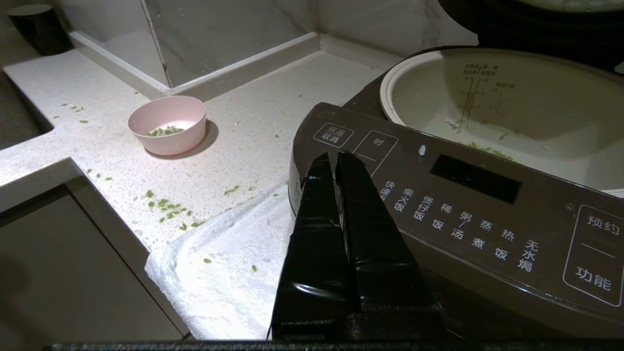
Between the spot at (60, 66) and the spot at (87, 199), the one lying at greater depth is the spot at (60, 66).
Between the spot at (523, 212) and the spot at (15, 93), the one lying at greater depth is the spot at (15, 93).
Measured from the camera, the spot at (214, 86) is 62.0 centimetres away.
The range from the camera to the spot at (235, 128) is 55.1 centimetres.
